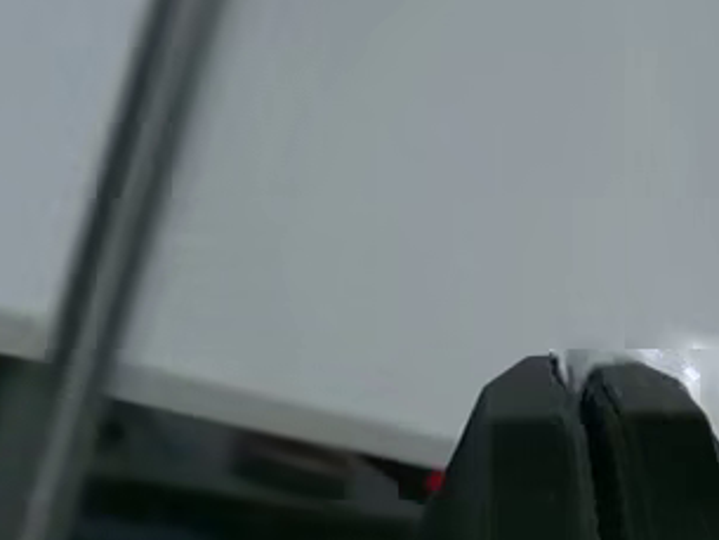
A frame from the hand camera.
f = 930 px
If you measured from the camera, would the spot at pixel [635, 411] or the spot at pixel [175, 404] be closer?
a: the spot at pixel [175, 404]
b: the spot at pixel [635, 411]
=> b: the spot at pixel [635, 411]
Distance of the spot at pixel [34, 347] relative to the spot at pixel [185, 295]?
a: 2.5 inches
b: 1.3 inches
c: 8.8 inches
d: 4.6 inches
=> d: 4.6 inches
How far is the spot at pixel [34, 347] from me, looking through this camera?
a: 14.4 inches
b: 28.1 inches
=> b: 28.1 inches
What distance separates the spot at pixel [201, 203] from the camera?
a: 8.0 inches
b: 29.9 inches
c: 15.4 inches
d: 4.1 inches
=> b: 29.9 inches
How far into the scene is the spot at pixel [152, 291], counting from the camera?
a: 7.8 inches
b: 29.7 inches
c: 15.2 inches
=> b: 29.7 inches
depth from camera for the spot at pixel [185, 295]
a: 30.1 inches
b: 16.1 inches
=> a: 30.1 inches
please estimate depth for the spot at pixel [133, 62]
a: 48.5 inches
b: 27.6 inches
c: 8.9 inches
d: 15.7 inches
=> b: 27.6 inches
